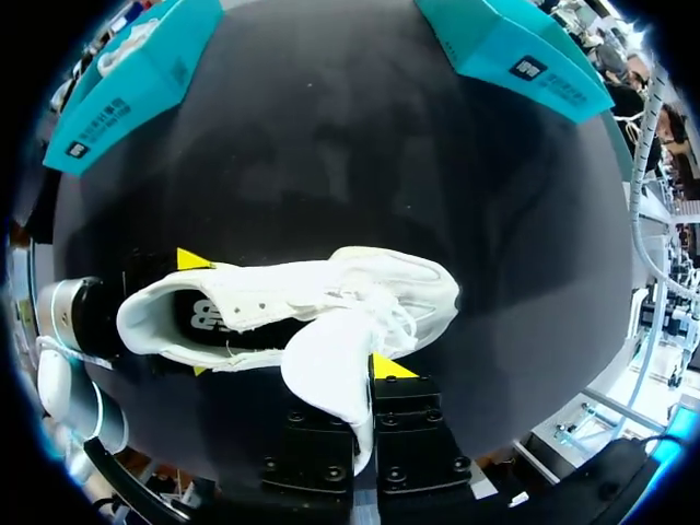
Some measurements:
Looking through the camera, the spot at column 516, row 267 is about 10.1 inches away.
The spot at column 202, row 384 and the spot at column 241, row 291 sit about 8.2 inches from each other.
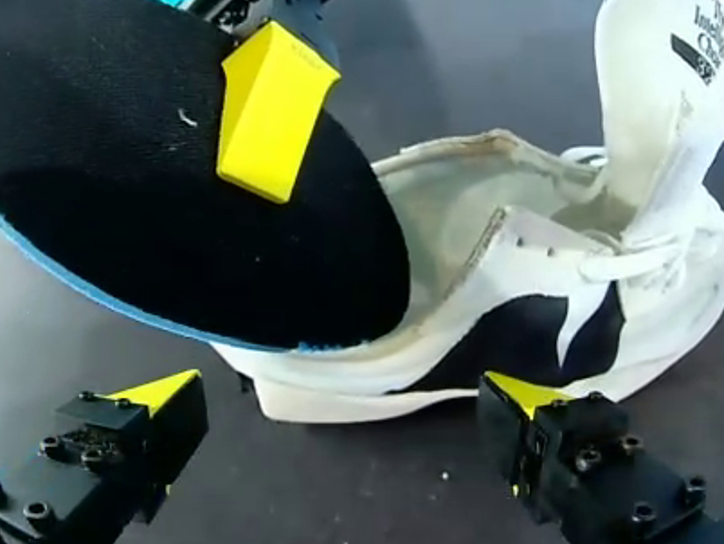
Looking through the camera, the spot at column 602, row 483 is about 2.0 inches away.
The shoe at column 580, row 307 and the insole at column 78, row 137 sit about 5.8 inches from each other.
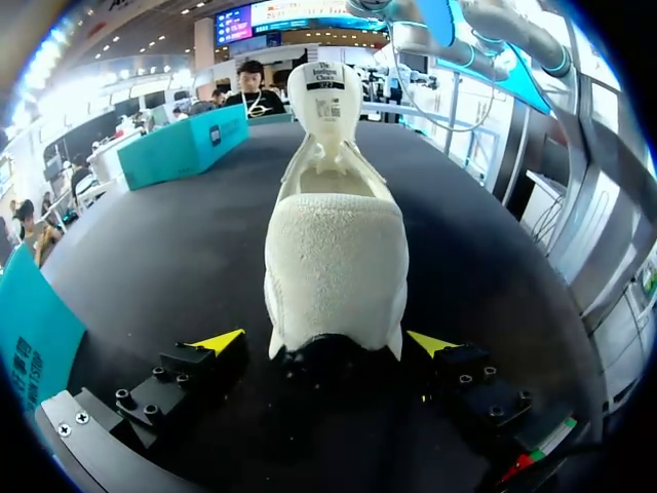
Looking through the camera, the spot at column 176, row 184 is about 15.6 inches away.
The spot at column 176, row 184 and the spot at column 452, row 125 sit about 66.3 inches from each other.
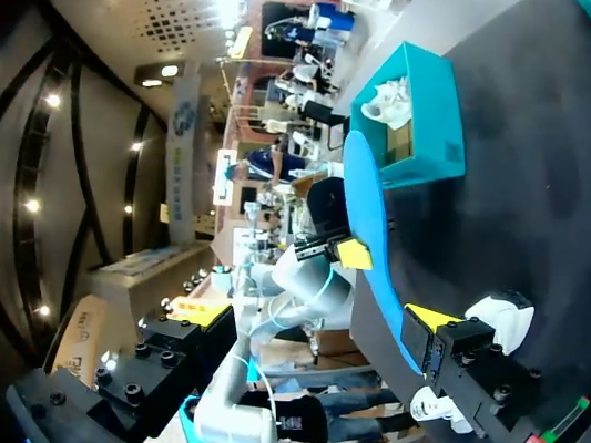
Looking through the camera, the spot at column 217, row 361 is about 3.5 inches away.
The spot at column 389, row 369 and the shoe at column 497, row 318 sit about 20.5 inches from each other.
